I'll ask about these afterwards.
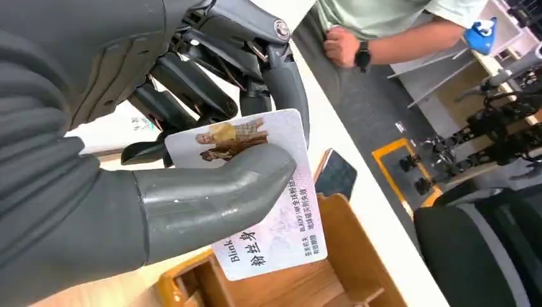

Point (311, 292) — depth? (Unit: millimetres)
284 mm
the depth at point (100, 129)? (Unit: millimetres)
287 mm
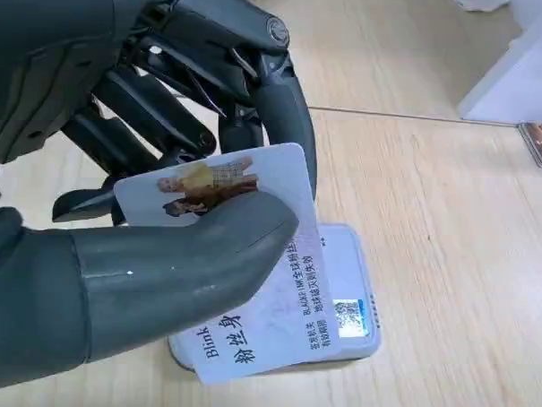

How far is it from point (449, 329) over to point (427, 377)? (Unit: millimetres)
43 mm
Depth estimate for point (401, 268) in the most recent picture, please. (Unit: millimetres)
301 mm
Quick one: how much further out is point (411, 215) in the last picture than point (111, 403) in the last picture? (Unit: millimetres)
124 mm
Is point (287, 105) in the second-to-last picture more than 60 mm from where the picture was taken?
yes
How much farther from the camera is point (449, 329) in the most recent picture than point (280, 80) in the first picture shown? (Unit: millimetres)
148 mm
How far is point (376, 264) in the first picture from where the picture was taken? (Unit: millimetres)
266 mm
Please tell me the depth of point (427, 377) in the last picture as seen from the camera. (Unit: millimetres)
262 mm
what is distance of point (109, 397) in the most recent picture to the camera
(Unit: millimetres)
209 mm
